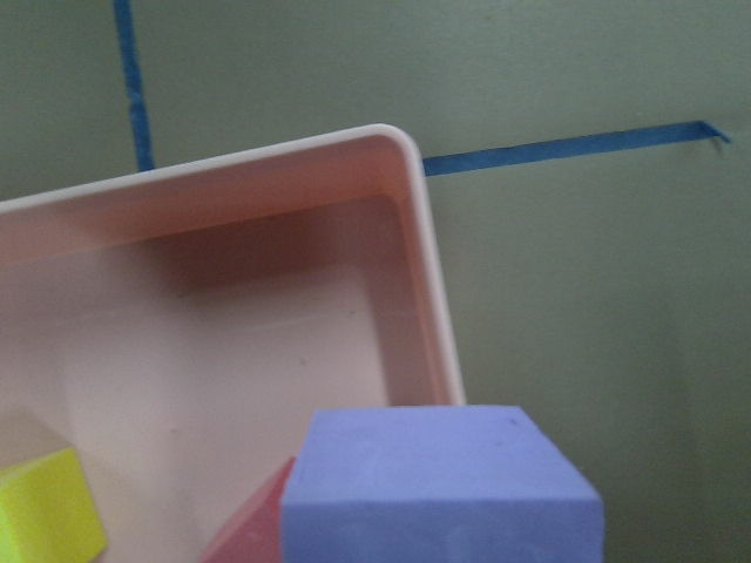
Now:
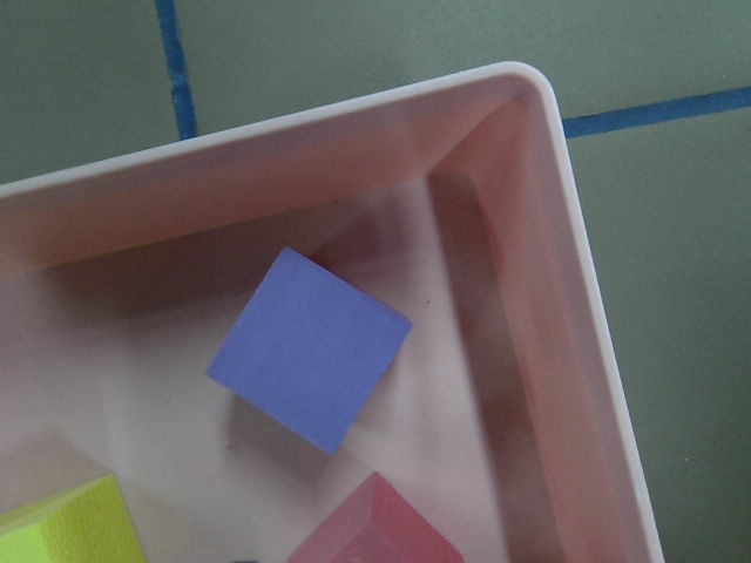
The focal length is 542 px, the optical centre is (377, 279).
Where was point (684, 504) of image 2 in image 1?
hidden
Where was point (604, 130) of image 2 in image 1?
[522, 161]
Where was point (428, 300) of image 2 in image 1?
[353, 310]
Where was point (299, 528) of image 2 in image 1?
[232, 502]
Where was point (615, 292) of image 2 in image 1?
[522, 311]
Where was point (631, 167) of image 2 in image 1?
[545, 196]
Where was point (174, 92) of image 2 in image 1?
[131, 109]
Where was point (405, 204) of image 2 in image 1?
[335, 222]
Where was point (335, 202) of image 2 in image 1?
[272, 217]
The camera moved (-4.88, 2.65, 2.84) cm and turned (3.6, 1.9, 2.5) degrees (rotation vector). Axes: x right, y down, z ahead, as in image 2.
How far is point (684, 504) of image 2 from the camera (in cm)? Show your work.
In image 1: hidden, so can't triangulate
Depth by eye ≈ 27.2 cm
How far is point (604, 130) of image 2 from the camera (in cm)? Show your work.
In image 1: (522, 161)
Lens distortion: small
Corrected for the turn = (522, 161) rotated by (-3.6, -1.9, -2.5) degrees = (497, 191)
Parallax in x = 497 − 604 = -107 px
Pixels from centre = 497 − 377 = 120 px
Depth = (focal length × move right − pixels from centre × move ahead) ÷ parallax = (542 × (-4.88) − 120 × 2.84) ÷ (-107) = (-2644.96 − 340.8) ÷ (-107) = -2985.76 ÷ (-107) = 27.9 cm
